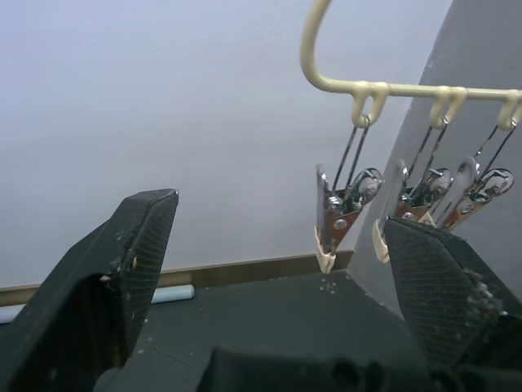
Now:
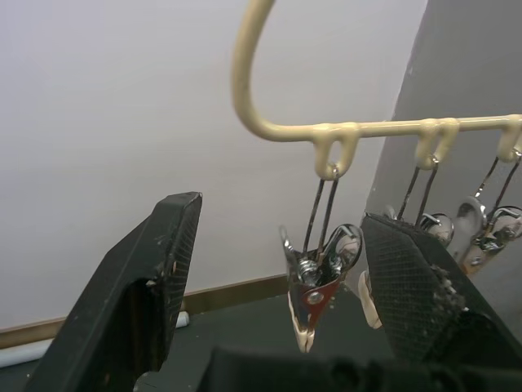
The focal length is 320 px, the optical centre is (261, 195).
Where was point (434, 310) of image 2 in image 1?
on the gripper
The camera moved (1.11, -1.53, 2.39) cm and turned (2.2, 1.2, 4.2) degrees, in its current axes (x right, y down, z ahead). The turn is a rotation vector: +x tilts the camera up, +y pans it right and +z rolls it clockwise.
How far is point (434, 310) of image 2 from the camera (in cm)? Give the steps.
Match in image 1: it moves with the camera, so can't triangulate
Estimated depth: about 6.7 cm
